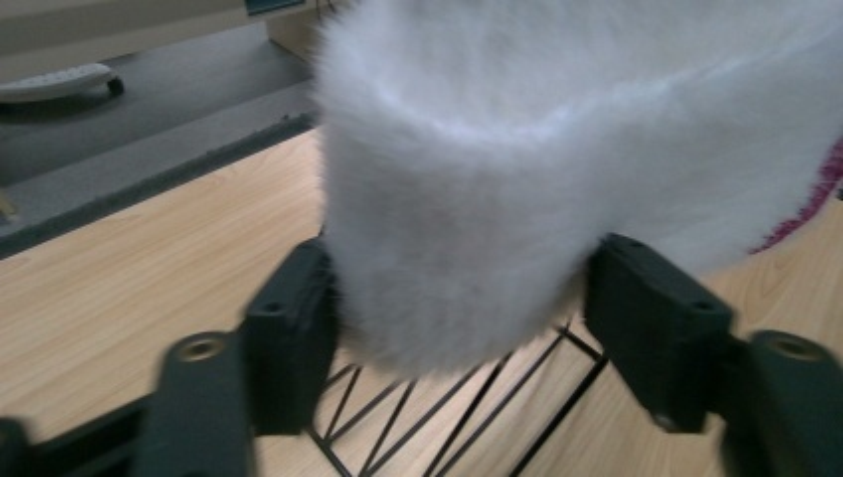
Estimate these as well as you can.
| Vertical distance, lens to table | 29.3 cm |
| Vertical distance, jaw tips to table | 20.6 cm |
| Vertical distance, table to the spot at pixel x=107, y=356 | 0.0 cm |
